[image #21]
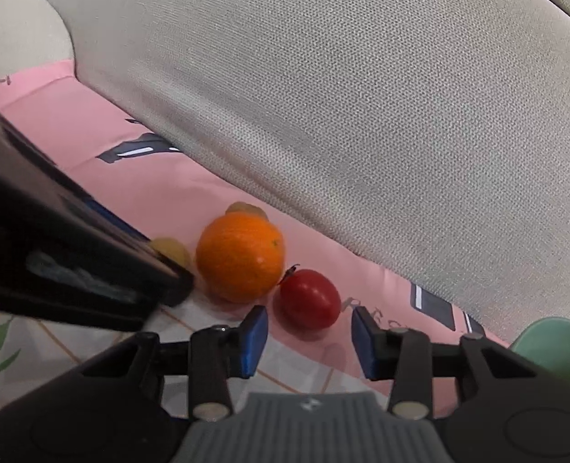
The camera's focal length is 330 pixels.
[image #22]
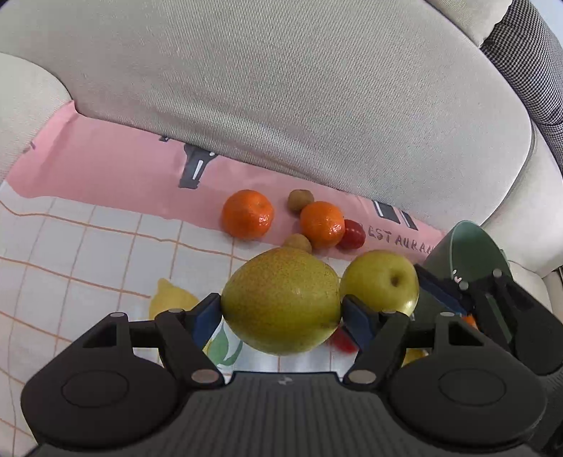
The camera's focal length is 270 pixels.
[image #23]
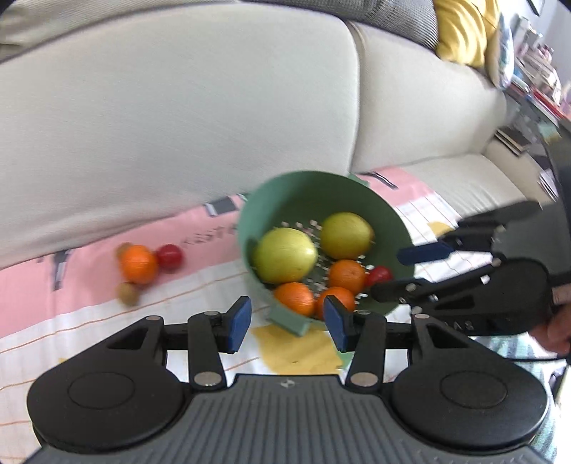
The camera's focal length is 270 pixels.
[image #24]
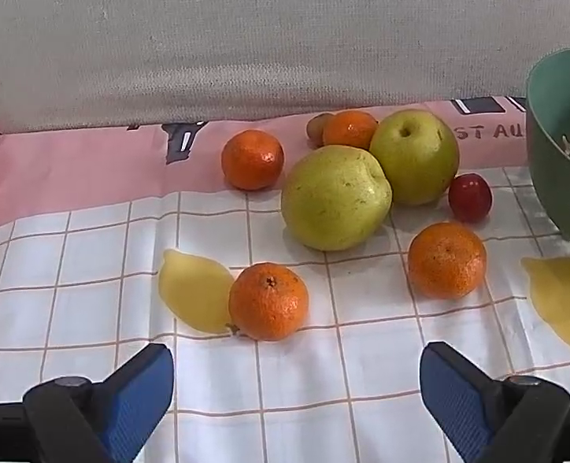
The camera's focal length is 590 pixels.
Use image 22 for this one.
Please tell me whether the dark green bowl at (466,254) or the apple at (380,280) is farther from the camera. dark green bowl
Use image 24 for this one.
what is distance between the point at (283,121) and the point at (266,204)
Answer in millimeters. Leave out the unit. 105
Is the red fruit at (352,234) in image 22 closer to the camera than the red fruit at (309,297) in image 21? nope
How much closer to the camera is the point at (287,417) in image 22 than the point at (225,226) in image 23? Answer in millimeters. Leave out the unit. 300
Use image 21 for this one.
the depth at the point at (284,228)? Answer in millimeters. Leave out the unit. 247
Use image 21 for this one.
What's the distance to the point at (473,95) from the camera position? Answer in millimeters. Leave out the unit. 206
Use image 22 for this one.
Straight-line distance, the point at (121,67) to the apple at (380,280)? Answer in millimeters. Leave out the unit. 335
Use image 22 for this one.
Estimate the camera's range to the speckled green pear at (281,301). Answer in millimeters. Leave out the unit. 113
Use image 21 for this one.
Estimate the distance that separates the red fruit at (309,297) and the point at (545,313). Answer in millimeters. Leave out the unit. 232
